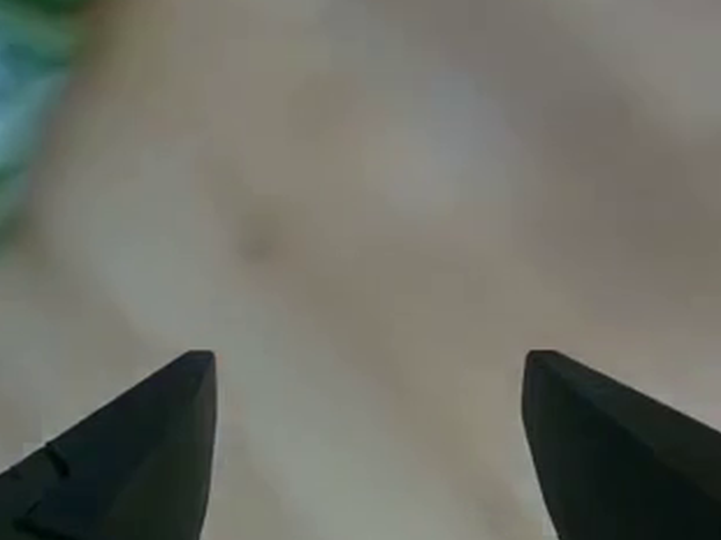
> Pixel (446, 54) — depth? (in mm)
about 175 mm
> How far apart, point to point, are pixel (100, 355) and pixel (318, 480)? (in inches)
about 2.7 in
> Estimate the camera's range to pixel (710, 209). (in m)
about 0.168 m
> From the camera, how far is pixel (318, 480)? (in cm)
about 19.8 cm
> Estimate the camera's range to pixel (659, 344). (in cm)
about 17.4 cm
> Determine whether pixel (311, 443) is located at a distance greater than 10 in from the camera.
no
